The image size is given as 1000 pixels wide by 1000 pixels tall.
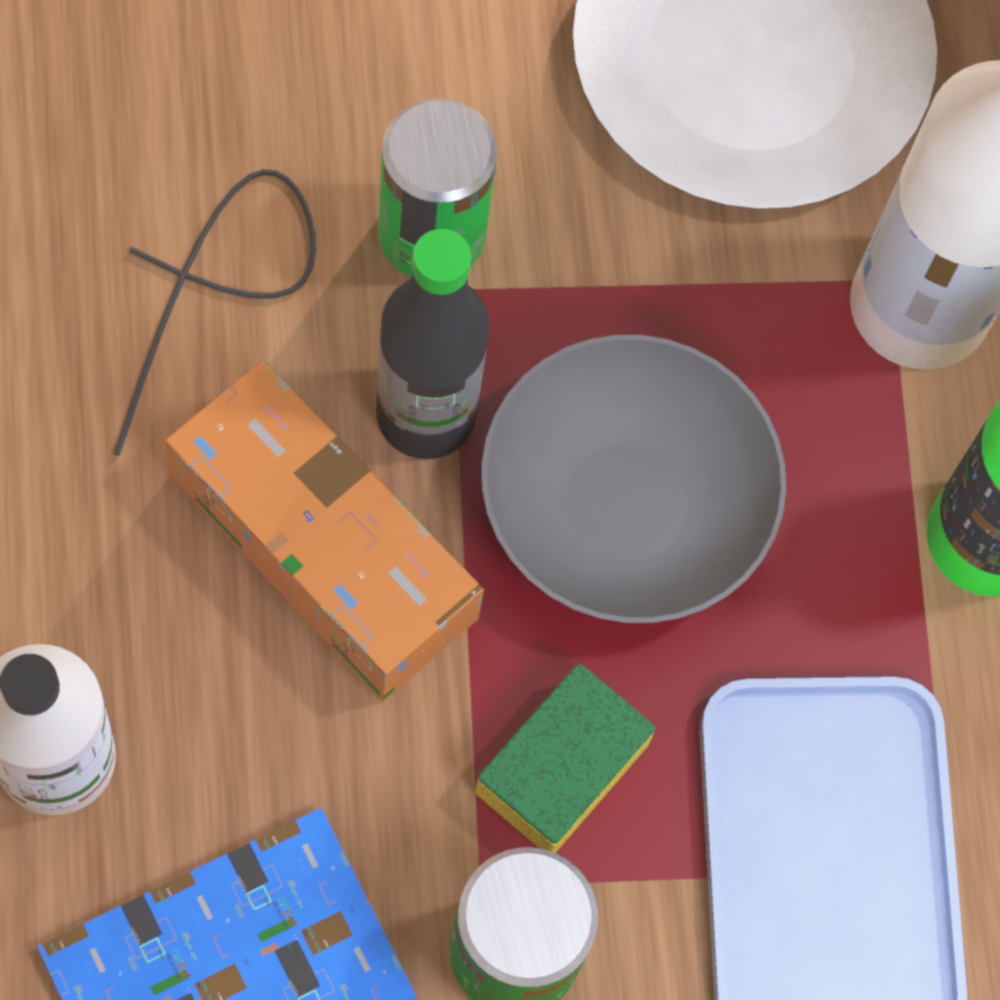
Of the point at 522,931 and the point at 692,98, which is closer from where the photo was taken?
the point at 522,931

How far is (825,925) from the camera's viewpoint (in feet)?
5.297

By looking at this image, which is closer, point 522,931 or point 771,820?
point 522,931

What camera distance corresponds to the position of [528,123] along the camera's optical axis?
177.2cm

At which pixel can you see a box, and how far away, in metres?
(323, 530), 1.613 metres

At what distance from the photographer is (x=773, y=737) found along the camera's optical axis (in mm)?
1649

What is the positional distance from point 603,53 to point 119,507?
16.36 inches

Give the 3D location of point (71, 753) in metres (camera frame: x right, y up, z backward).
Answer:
(-0.227, -0.134, -1.507)

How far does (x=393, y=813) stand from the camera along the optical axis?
162.4 centimetres

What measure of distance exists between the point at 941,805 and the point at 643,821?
0.560 feet

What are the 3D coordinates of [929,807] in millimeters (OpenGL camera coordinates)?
(248, -177, -1641)

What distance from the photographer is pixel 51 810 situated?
1600 mm

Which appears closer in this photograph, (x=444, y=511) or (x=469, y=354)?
(x=469, y=354)

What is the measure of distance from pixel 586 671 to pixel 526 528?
0.329 feet

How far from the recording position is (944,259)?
158.9 centimetres

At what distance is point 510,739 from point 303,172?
389 mm

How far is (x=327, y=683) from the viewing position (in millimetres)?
1646

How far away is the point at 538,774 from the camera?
1.596 m

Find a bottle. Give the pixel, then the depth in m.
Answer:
(52,731), 1.493 m
